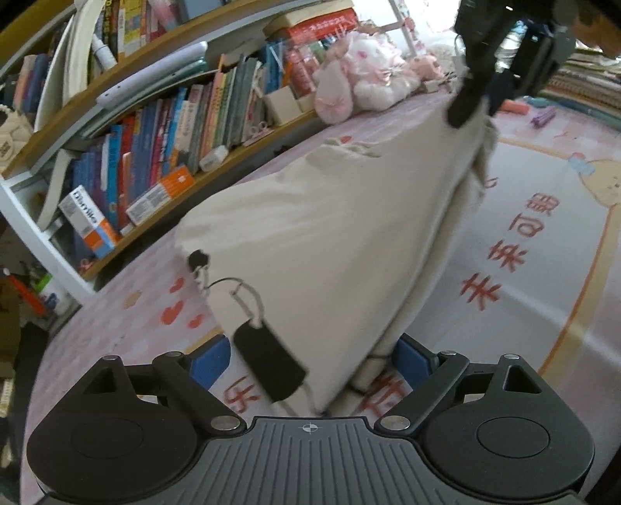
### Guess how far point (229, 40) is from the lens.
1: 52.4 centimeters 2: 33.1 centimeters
1

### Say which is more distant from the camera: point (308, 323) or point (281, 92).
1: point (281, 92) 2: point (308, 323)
1

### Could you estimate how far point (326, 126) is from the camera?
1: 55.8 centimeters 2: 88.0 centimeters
1

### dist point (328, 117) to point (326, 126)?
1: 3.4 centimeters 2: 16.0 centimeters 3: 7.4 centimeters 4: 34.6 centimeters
1

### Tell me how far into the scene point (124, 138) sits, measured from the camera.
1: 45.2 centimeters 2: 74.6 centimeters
1

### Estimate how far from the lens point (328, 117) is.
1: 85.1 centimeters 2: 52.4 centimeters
2

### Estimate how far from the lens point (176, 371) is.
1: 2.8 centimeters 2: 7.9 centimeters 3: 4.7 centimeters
2

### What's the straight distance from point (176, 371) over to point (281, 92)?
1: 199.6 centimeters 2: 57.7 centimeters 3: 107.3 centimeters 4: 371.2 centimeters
2

